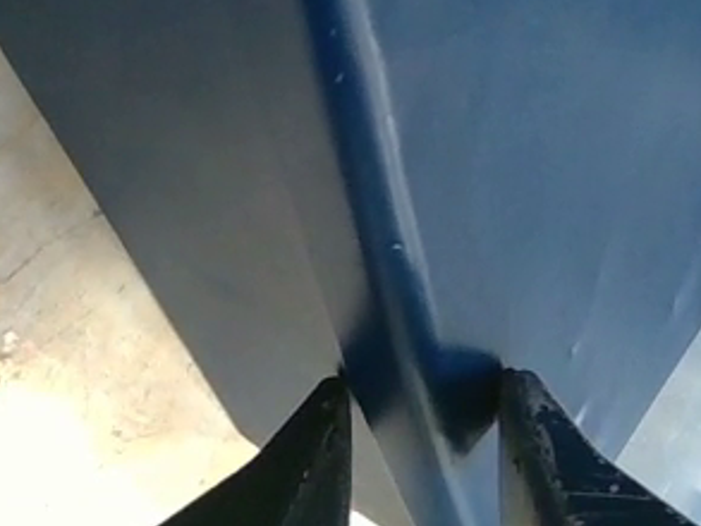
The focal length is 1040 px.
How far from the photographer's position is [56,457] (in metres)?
0.180

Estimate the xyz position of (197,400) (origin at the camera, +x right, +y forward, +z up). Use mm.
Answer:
(-29, 205, -27)

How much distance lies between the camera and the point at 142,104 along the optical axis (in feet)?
0.383

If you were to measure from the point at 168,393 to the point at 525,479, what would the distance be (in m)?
0.106

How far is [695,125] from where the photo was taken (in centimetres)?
16.2

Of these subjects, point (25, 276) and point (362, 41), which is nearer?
point (362, 41)

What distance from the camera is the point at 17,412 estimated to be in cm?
16.8

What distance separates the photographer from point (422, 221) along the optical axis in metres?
0.106

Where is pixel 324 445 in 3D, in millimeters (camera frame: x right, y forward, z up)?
(-3, 114, -20)

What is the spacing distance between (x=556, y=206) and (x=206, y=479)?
0.117 metres

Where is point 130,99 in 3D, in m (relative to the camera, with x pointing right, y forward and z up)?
(-0.024, 0.117, 0.018)

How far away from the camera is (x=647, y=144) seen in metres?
0.148

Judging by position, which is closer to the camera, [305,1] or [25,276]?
[305,1]

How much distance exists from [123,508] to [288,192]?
0.112 meters

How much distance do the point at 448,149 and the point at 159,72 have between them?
3.1 cm

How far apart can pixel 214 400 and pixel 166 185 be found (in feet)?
0.280

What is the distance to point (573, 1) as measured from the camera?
111 millimetres

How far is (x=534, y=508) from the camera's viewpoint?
97 millimetres

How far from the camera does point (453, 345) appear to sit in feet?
0.410

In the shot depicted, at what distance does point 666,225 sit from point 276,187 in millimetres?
87
